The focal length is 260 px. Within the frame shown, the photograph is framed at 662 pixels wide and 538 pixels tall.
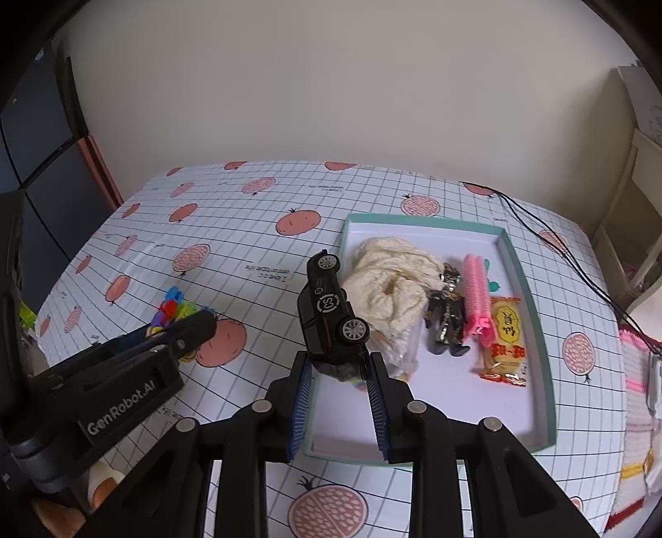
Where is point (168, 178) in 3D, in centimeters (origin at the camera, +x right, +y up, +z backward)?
(-53.9, 36.6, -63.0)

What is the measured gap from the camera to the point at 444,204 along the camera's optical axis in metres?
0.39

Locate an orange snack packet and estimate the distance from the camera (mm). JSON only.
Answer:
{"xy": [506, 339], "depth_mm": 208}

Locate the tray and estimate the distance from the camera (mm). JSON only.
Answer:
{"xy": [533, 315], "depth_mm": 221}

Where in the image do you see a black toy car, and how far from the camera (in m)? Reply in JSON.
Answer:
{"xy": [328, 310], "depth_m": 0.115}

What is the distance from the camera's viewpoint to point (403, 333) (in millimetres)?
211

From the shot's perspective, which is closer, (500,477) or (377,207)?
(500,477)

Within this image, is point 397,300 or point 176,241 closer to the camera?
point 397,300

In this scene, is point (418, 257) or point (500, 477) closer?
point (500, 477)

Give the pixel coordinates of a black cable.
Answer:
[550, 243]

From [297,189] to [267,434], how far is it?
1.482 ft

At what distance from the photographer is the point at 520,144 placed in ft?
1.12

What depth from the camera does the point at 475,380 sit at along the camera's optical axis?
21.3cm

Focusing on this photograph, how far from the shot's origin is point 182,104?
51.7cm

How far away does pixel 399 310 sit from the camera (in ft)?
0.67

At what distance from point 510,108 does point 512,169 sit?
0.13 m

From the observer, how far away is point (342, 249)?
305mm

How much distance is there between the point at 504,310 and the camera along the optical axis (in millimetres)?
226

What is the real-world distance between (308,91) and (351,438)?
0.61 metres

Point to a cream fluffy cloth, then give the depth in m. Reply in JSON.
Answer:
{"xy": [389, 285], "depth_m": 0.225}

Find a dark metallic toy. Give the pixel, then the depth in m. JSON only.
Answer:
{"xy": [444, 323], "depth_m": 0.227}

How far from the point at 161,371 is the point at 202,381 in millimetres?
198

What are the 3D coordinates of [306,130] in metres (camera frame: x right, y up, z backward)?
(-0.067, 0.370, -0.499)
